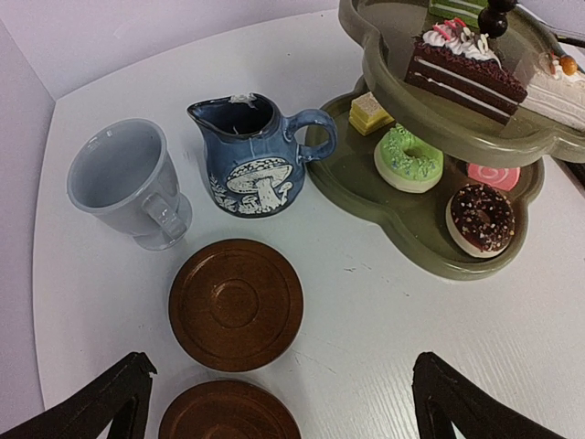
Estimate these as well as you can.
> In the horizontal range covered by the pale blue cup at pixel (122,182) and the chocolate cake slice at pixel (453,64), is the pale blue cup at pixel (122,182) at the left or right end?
Left
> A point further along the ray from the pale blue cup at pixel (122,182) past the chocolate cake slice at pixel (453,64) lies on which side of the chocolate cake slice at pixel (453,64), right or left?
Right
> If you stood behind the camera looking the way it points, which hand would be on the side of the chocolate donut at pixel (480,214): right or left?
Right
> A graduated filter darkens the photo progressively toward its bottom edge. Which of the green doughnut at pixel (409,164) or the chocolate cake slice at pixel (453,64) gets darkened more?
The green doughnut
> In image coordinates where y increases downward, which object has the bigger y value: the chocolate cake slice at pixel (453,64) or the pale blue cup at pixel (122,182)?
The pale blue cup
